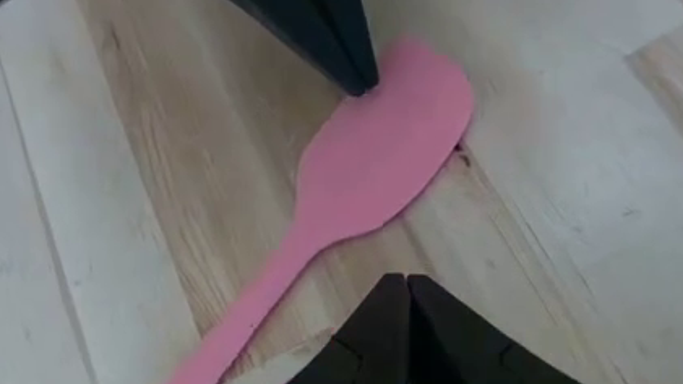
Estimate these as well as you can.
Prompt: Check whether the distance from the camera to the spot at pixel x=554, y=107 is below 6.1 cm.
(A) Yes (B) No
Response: B

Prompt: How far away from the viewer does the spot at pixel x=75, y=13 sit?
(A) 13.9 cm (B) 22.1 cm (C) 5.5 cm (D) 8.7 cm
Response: B

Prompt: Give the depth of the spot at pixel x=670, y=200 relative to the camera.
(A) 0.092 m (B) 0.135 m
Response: B

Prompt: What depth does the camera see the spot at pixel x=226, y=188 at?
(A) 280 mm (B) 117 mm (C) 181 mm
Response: C

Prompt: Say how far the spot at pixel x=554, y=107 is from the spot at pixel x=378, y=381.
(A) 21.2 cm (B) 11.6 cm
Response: B

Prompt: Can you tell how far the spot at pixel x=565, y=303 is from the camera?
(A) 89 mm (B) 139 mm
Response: B

